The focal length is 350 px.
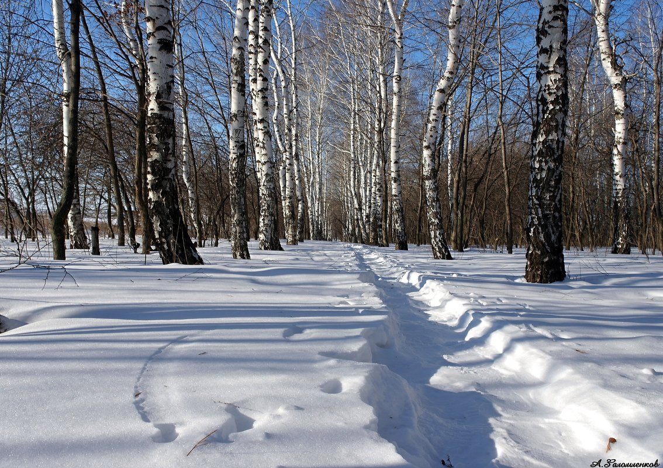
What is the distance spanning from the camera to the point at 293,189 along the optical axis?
14195mm

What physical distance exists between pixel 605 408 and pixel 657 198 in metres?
11.2

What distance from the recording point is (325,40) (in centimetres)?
1673

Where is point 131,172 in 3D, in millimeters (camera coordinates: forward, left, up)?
(18547, 10567, 3270)

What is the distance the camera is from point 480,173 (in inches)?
952

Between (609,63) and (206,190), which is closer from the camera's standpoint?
(609,63)

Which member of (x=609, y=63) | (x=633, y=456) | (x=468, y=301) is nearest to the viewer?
(x=633, y=456)

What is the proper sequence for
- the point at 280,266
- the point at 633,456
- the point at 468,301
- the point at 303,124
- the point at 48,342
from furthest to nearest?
the point at 303,124 → the point at 280,266 → the point at 468,301 → the point at 48,342 → the point at 633,456

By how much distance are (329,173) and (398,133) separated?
25.6 metres

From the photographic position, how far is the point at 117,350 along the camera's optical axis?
1909 millimetres

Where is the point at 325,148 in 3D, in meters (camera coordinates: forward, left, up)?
(28.23, 0.45, 6.86)

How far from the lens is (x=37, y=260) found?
478cm

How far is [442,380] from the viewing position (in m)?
2.28

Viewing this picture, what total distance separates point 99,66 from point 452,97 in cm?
1307

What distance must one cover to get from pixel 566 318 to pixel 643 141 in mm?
20582

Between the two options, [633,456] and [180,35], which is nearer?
[633,456]

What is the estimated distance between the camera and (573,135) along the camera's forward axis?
13445 mm

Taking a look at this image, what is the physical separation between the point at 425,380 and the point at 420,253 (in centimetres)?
889

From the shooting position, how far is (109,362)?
176 cm

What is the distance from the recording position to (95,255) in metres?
7.38

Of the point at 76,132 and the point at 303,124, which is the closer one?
the point at 76,132

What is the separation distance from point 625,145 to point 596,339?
9.80m

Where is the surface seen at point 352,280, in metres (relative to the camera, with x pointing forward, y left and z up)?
(5.06, -0.31, -0.67)
